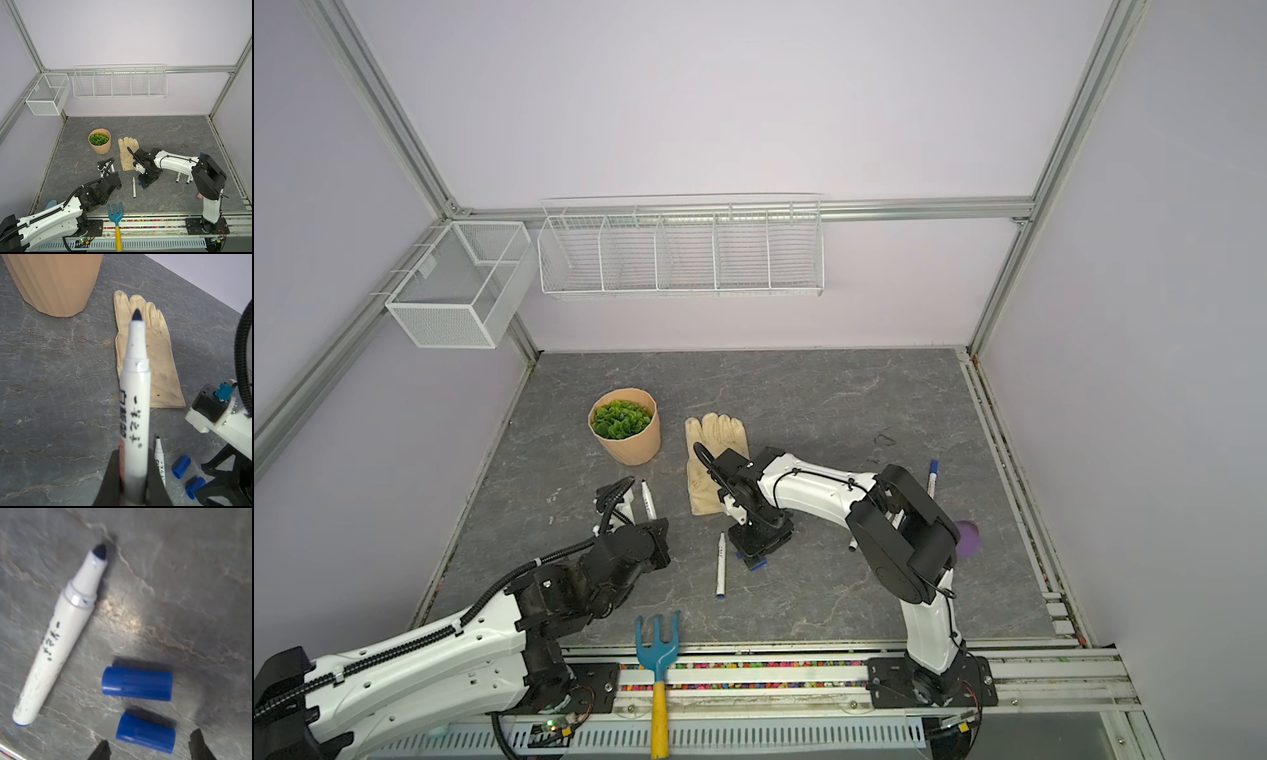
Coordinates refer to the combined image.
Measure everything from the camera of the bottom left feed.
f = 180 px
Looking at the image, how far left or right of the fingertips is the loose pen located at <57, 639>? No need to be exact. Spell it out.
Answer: left four centimetres
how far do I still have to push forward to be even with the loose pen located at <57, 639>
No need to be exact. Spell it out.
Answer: one centimetre
